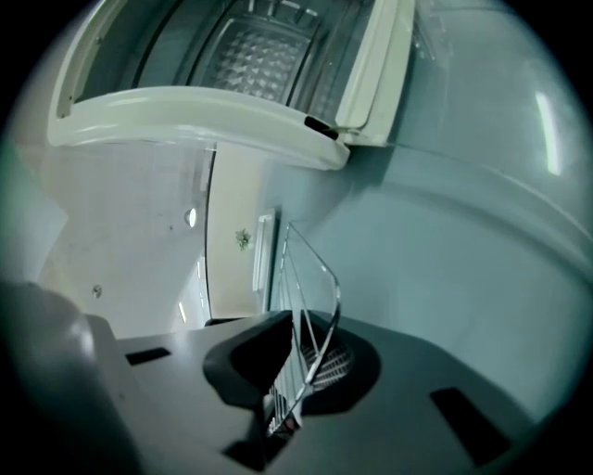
Nearer to camera: the spot at [192, 261], or the spot at [329, 249]? Closer: the spot at [329, 249]
Report the depth value at the spot at [325, 236]. Looks like 14.9cm.
Tell me the distance from the viewpoint to the spot at [321, 157]. Close to 8.5cm.
How much distance separates the camera from the spot at [261, 199]? Roughly 55.6cm.
Can you tell how far the spot at [238, 303] is from the camera? It's about 79.8cm away.
Depth to the spot at [409, 220], please. Looks like 7.1cm.
Can you estimate how far the spot at [325, 236] is from the spot at [329, 249]? Best guess: 1.6cm.
